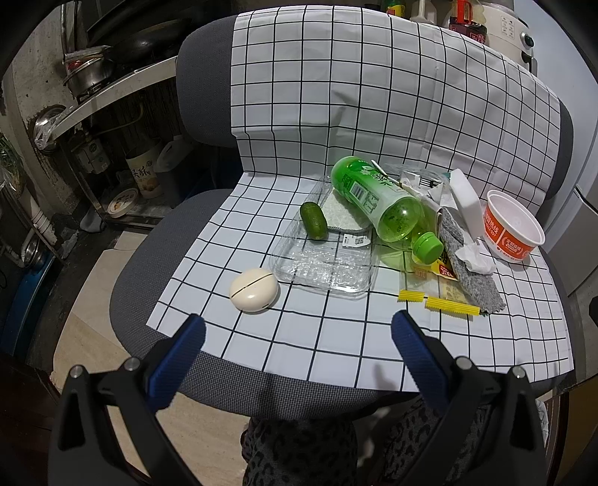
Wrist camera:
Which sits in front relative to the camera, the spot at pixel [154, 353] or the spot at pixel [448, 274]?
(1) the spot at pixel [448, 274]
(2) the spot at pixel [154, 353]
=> (2) the spot at pixel [154, 353]
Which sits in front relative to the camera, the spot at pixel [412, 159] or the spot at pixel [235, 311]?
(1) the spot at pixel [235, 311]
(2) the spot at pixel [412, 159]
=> (1) the spot at pixel [235, 311]
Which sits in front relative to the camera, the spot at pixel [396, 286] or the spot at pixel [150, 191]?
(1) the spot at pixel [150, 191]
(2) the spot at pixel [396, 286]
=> (2) the spot at pixel [396, 286]
